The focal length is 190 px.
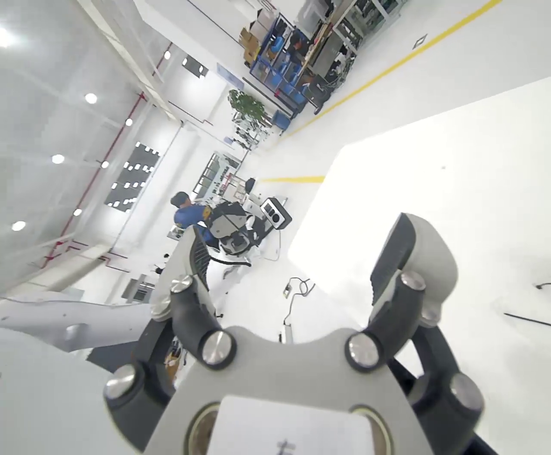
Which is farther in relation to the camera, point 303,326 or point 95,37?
point 95,37

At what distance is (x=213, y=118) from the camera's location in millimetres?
6858

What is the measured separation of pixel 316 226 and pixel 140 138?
820.5 centimetres

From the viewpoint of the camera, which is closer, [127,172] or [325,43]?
[325,43]

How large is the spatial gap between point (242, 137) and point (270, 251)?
564.3 cm

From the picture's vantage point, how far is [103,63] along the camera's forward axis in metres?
4.803

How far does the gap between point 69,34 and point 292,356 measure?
6.929 meters

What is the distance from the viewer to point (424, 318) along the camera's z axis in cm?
8.1

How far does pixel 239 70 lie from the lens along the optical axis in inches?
181.86

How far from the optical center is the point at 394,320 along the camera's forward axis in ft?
0.237

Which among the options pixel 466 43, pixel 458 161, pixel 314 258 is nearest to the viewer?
pixel 458 161

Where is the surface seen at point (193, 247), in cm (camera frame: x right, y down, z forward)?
(-5.9, 2.0, 11.4)

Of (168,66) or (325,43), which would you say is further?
(168,66)

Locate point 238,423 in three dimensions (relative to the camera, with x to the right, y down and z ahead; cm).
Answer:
(-1.4, 5.5, 5.0)

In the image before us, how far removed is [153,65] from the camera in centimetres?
562.6

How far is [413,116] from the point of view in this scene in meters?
1.696

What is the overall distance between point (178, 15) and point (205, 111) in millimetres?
3101

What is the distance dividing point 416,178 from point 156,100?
8.549 m

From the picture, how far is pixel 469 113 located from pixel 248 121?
7.008 meters

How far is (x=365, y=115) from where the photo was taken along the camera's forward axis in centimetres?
240.0

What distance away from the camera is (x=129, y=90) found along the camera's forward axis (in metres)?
5.904

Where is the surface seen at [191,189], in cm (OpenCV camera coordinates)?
(-366.9, -84.8, 699.3)

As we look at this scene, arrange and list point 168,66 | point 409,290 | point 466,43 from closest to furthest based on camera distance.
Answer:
point 409,290
point 466,43
point 168,66
